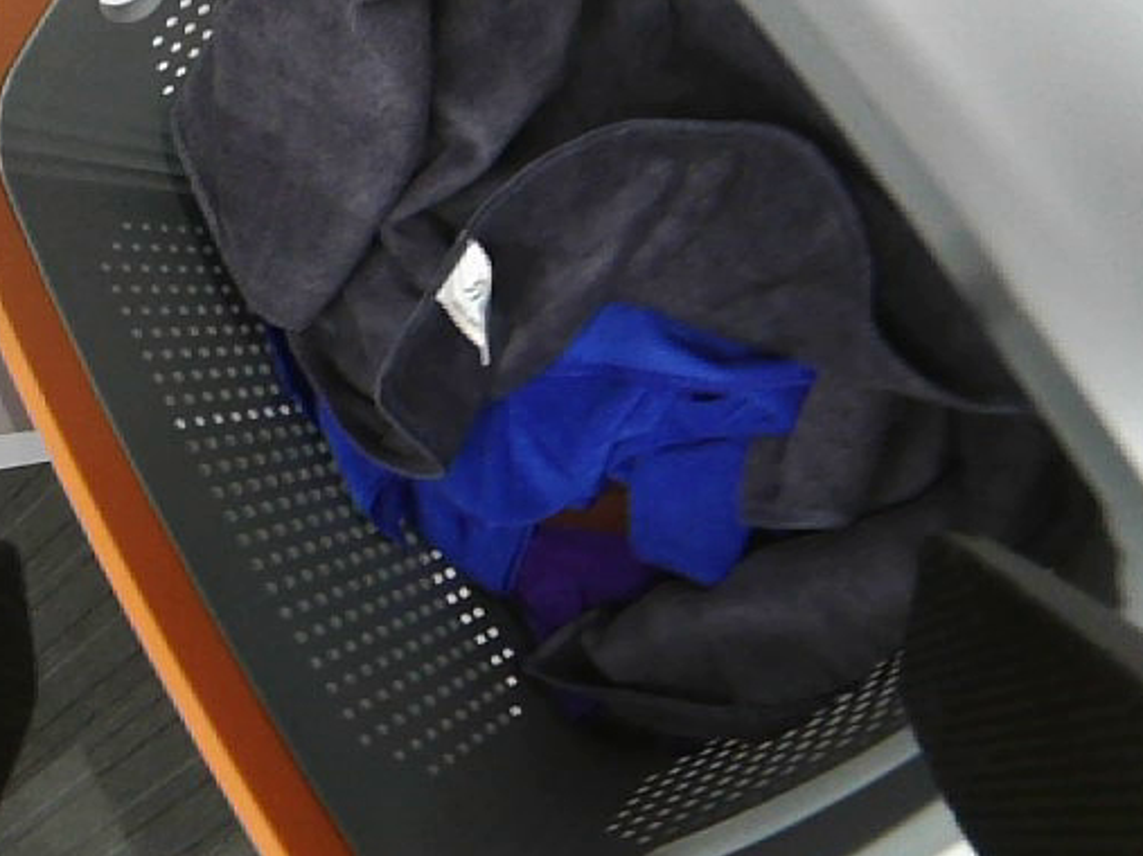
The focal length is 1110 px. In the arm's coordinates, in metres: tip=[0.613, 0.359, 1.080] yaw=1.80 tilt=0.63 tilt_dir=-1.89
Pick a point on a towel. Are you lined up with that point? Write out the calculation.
Towel: at (654, 217)
Going straight down, the gripper lands at: (895, 397)
Gap right in the image ≈ -0.085 m
Gap up in the image ≈ 0.056 m
Image right, in the arm's axes = (cos(yaw), sin(yaw)) = (cos(1.80), sin(1.80)) = (-0.227, 0.974)
Image up, in the arm's axes = (-sin(yaw), cos(yaw)) = (-0.974, -0.227)
Move = gap right × image right + gap up × image up = -0.085 × (-0.227, 0.974) + 0.056 × (-0.974, -0.227) = (-0.035, -0.096) m
New position = tip + move = (0.613, 0.359) + (-0.035, -0.096) = (0.578, 0.263) m
Length of the move = √((-0.035)² + (-0.096)²) = 0.102 m
Lined up (within 0.02 m)? 0.102 ≥ 0.02, so no
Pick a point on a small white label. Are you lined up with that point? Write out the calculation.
Small white label: at (465, 305)
Going straight down, the gripper lands at: (895, 397)
Gap right in the image ≈ -0.129 m
Gap up in the image ≈ 0.025 m
Image right, in the arm's axes = (cos(yaw), sin(yaw)) = (cos(1.80), sin(1.80)) = (-0.227, 0.974)
Image up, in the arm's axes = (-sin(yaw), cos(yaw)) = (-0.974, -0.227)
Move = gap right × image right + gap up × image up = -0.129 × (-0.227, 0.974) + 0.025 × (-0.974, -0.227) = (0.005, -0.131) m
New position = tip + move = (0.613, 0.359) + (0.005, -0.131) = (0.618, 0.228) m
Length of the move = √(0.005² + (-0.131)²) = 0.131 m
Lined up (within 0.02 m)? 0.131 ≥ 0.02, so no
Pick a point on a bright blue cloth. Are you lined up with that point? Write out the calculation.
Bright blue cloth: at (632, 429)
Going straight down, the gripper lands at: (895, 397)
Gap right in the image ≈ -0.090 m
Gap up in the image ≈ -0.020 m
Image right, in the arm's axes = (cos(yaw), sin(yaw)) = (cos(1.80), sin(1.80)) = (-0.227, 0.974)
Image up, in the arm's axes = (-sin(yaw), cos(yaw)) = (-0.974, -0.227)
Move = gap right × image right + gap up × image up = -0.090 × (-0.227, 0.974) + (-0.020) × (-0.974, -0.227) = (0.040, -0.083) m
New position = tip + move = (0.613, 0.359) + (0.040, -0.083) = (0.653, 0.276) m
Length of the move = √(0.040² + (-0.083)²) = 0.092 m
Lined up (within 0.02 m)? 0.092 ≥ 0.02, so no
